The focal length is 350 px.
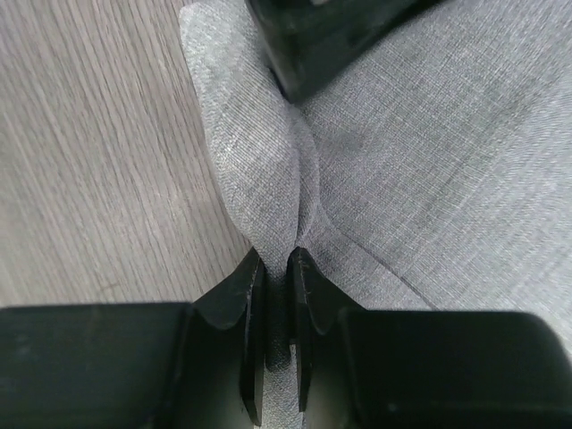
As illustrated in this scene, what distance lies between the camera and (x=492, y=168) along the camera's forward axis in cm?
15.5

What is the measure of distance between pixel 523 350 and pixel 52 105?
0.170 m

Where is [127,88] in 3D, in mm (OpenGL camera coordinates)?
(-65, 51, -142)

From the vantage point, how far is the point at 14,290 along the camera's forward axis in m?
0.151

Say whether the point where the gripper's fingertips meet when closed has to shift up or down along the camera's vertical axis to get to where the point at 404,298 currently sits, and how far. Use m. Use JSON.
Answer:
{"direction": "down", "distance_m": 0.020}

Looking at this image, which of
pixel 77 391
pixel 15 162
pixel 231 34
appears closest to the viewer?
pixel 77 391

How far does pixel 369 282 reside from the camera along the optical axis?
15.6cm

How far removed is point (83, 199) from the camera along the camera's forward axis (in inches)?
5.79

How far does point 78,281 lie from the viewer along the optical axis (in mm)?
152

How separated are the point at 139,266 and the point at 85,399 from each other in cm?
13.3

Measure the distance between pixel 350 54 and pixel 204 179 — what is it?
76mm

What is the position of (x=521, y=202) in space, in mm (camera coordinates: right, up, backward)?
(107, 5, -158)

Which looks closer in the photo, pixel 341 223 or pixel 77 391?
pixel 77 391

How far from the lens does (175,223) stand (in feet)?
0.497

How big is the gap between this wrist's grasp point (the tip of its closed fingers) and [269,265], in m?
0.026

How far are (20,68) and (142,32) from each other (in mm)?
50

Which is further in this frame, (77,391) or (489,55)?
(489,55)

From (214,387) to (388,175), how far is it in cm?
12.1

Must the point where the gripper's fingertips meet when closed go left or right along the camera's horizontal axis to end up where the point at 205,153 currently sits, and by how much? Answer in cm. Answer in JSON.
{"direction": "left", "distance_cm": 3.2}

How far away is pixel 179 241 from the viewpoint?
15.3cm

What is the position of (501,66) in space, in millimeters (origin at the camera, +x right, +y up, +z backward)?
(92, 63, -148)

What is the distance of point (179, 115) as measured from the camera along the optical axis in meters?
0.145

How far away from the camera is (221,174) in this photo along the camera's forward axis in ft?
0.404

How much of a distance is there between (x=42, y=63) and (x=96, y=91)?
0.074 feet

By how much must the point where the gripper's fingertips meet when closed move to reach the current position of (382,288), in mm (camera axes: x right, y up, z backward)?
(46, -15, -8)

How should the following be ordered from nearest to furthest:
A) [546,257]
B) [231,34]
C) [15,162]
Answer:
[231,34]
[15,162]
[546,257]

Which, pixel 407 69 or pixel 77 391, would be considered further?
pixel 407 69
